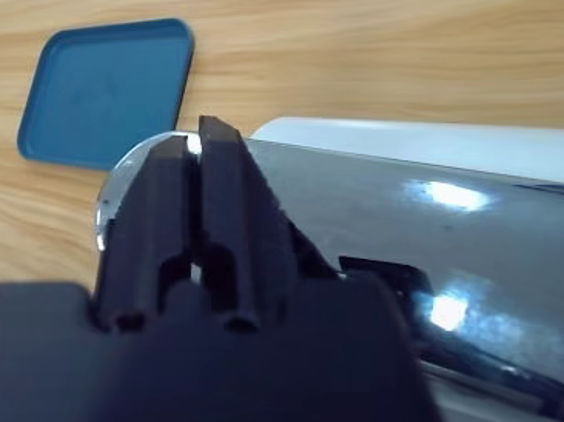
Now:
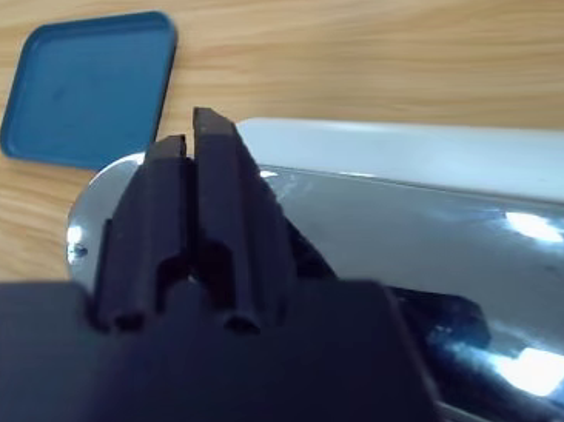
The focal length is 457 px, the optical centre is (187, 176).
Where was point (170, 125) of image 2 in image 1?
[185, 128]
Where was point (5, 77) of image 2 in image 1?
[23, 81]
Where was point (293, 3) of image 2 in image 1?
[308, 12]
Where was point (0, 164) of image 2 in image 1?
[18, 165]
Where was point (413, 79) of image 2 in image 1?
[425, 86]
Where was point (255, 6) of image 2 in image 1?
[270, 15]
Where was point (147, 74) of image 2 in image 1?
[163, 79]
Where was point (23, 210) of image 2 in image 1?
[40, 210]
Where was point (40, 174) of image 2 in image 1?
[57, 175]
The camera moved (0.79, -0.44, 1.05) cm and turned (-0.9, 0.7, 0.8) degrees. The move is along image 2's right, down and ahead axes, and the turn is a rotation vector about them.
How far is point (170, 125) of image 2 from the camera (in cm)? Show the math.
Match in image 1: (185, 128)
Lens distortion: small
With the camera's turn undone = (185, 128) rotated by (0.9, -0.7, -0.8) degrees = (179, 121)
Shift in x = 179 - 170 = 9 px, too small to triangulate
Depth by eye ~ 41.0 cm
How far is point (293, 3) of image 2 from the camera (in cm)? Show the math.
Match in image 1: (308, 12)
Lens distortion: small
With the camera's turn undone = (308, 12) rotated by (0.9, -0.7, -0.8) degrees = (300, 3)
Shift in x = 300 - 293 = 7 px, too small to triangulate
Depth by eye ~ 36.7 cm
